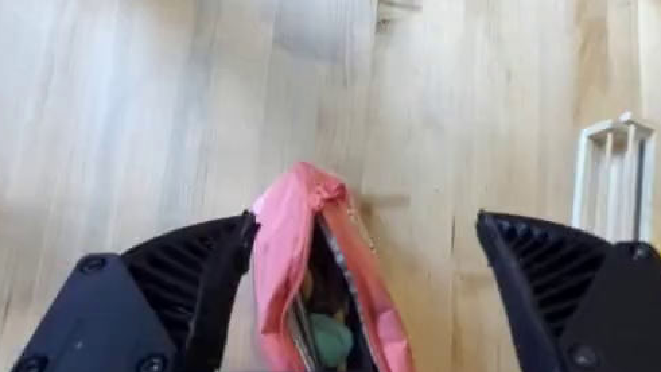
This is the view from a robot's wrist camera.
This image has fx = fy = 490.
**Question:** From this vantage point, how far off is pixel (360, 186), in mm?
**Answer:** 429

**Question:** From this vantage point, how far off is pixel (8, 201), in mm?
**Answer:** 364

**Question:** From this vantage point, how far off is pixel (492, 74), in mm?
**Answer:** 490

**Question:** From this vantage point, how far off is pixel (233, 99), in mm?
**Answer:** 416

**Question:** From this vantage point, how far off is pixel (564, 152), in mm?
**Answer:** 494

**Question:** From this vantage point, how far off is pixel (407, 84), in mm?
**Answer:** 461

